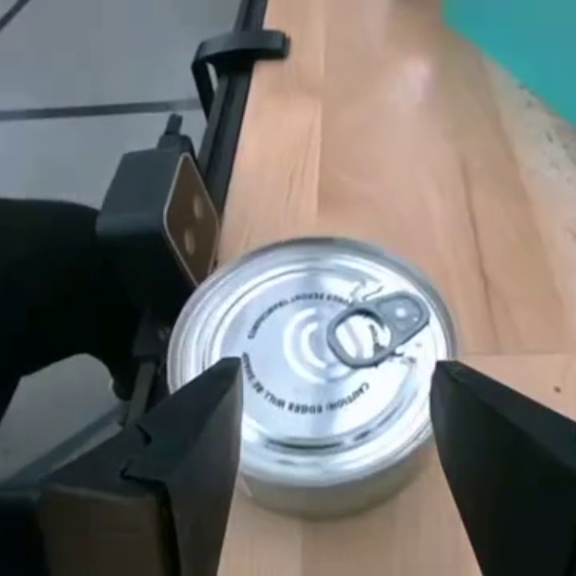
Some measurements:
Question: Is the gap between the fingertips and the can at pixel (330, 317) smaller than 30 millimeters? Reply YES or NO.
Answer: NO

